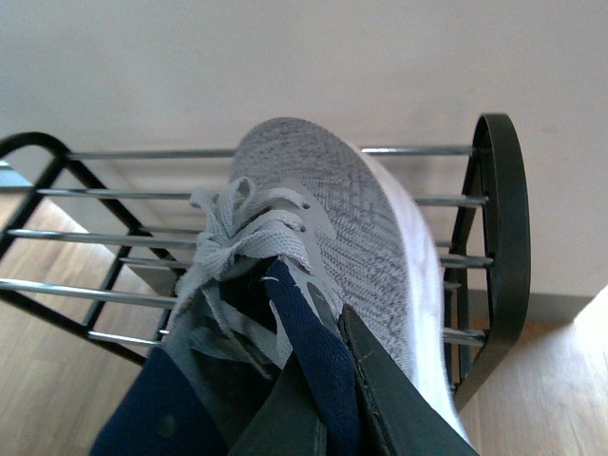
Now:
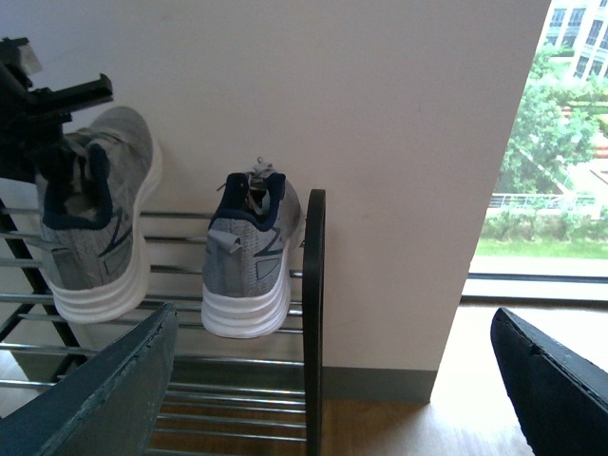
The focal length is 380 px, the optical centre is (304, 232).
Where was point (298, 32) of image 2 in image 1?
out of view
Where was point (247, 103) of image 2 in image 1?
out of view
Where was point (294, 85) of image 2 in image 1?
out of view
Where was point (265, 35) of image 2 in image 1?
out of view
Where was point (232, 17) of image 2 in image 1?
out of view
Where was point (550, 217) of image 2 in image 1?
out of view
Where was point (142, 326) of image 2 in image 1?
on the gripper
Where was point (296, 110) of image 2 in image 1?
out of view
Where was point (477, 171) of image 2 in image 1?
out of view
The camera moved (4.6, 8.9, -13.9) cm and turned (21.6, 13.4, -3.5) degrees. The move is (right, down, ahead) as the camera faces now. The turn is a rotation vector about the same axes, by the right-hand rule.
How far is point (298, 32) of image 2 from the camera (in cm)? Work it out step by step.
Same point in image 1: out of view, so can't triangulate
Depth by eye ≈ 41.7 cm
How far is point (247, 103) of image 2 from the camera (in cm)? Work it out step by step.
Same point in image 1: out of view, so can't triangulate
Depth by eye ≈ 46.3 cm
